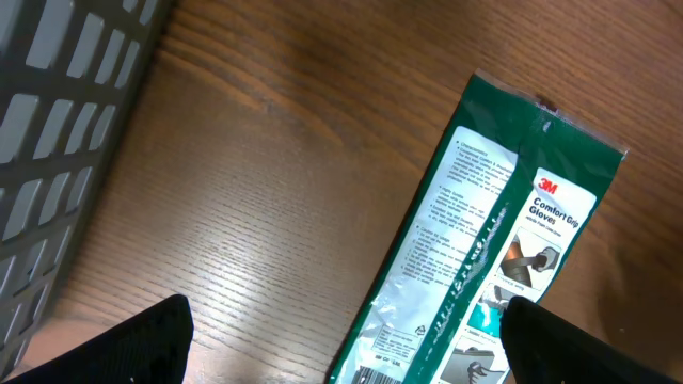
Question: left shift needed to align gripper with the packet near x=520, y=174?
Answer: No.

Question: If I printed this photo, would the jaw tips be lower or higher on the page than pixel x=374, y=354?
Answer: Higher.

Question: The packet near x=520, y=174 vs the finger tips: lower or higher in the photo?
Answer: Higher.

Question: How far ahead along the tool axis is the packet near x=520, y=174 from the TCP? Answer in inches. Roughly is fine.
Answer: 7

